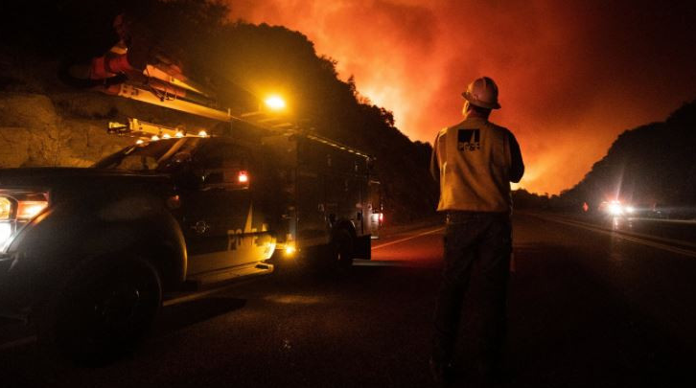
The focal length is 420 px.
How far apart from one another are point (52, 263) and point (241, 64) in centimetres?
2914

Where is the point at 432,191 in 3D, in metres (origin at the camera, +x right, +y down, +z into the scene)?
(10.89, -0.37, 52.84)

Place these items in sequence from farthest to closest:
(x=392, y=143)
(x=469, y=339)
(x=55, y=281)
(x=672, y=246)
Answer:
(x=392, y=143), (x=672, y=246), (x=469, y=339), (x=55, y=281)

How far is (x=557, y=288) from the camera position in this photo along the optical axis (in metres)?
6.19

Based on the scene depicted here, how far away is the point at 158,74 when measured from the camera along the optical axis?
694 centimetres

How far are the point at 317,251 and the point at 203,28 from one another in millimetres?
23707

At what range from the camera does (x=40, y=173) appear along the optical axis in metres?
3.46

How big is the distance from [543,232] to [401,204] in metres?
13.6

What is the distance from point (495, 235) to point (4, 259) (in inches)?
137

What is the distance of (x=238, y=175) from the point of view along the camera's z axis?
204 inches

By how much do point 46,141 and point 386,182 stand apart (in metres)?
23.5

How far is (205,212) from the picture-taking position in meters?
4.75

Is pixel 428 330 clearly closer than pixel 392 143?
Yes

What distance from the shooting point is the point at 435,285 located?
6.63m

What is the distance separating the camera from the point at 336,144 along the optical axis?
26.7 feet

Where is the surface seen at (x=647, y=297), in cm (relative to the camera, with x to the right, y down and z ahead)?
(412, 142, 556)

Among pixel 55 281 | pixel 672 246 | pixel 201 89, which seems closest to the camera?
pixel 55 281

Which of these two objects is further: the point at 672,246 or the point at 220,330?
the point at 672,246

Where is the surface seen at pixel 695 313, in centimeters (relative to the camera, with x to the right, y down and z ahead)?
(406, 140, 470)

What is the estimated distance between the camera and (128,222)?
3.80 meters

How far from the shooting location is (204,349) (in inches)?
147

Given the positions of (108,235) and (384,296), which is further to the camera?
(384,296)

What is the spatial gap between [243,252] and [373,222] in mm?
4894
